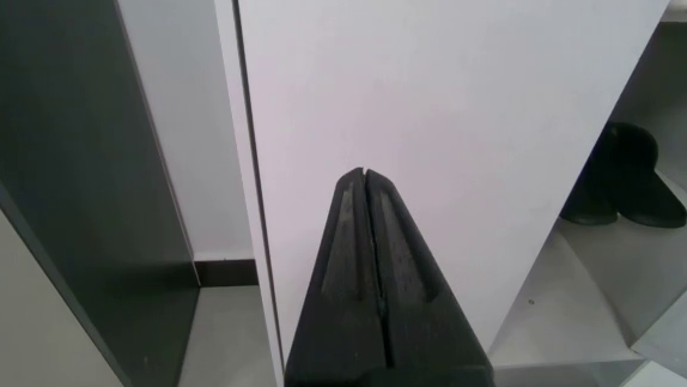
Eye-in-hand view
What's the distance from my viewpoint to the point at (x=110, y=90)?
A: 429 millimetres
B: 860 millimetres
A

the depth at the dark skirting strip near (x=228, y=271)?
A: 6747 millimetres
B: 713 millimetres
C: 3190 millimetres
D: 1508 millimetres
B

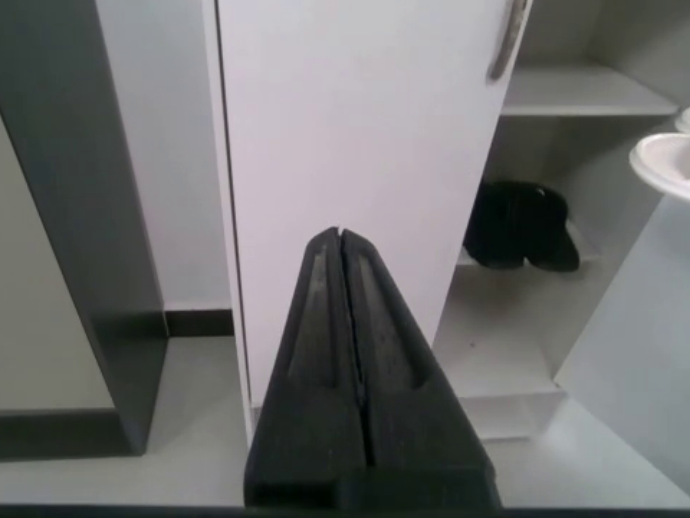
What's the distance from my viewpoint to the black slippers near (x=522, y=228)?
A: 1117 millimetres
B: 666 millimetres
B

the depth at the point at (x=63, y=369)?
A: 572 millimetres
B: 1215 millimetres
C: 2582 millimetres
D: 269 millimetres
A

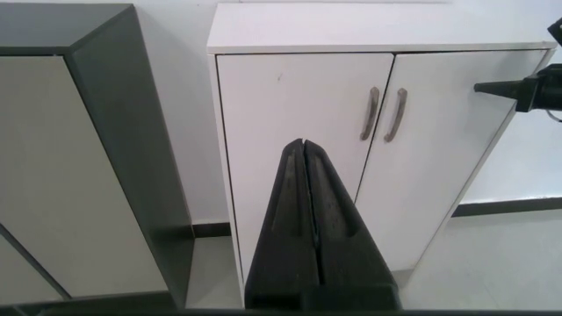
What's the distance from my viewpoint to the dark strip near (x=509, y=207)?
A: 6211 millimetres
B: 1103 millimetres
C: 3491 millimetres
D: 1962 millimetres
B

the depth at the floor near (x=492, y=254)?
A: 1925 millimetres
B: 3781 millimetres
C: 980 millimetres
D: 499 millimetres
C

